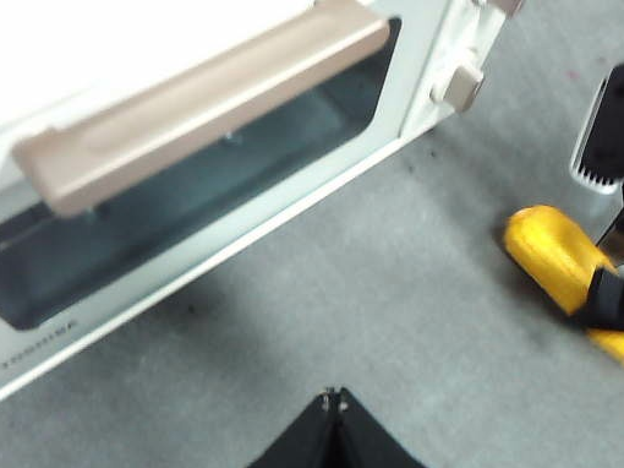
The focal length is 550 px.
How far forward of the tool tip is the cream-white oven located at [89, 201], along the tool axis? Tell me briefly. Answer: Close to 6.8 centimeters.
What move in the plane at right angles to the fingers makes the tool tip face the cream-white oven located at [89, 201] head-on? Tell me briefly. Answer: About 7.7 centimeters to the left and 3.7 centimeters up.
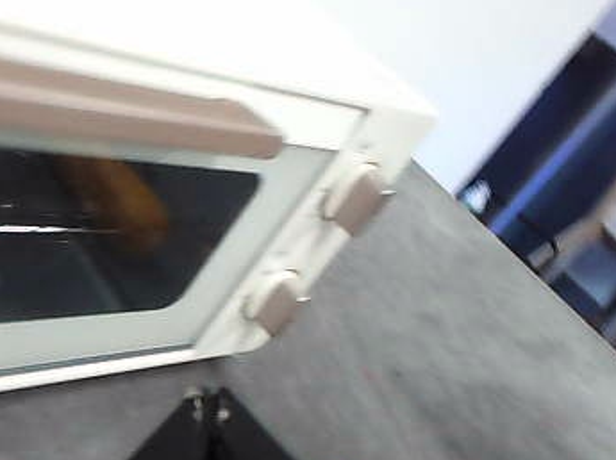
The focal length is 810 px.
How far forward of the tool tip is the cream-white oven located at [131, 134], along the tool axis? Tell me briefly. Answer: Close to 14.0 centimeters.
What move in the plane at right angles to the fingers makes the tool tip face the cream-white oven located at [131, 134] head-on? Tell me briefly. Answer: About 2.5 centimeters to the left and 1.8 centimeters up.
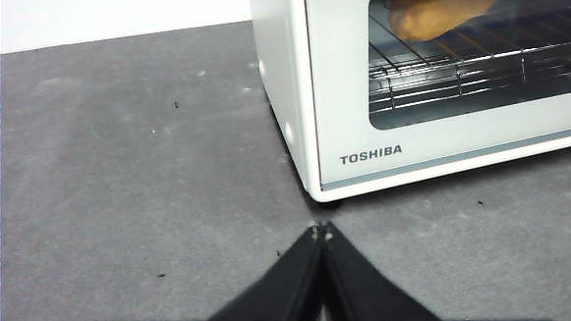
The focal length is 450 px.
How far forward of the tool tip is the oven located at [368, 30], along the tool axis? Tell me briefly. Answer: Close to 13.4 centimeters.
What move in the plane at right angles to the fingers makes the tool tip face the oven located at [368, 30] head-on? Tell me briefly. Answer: About 2.3 centimeters to the right and 4.6 centimeters up.
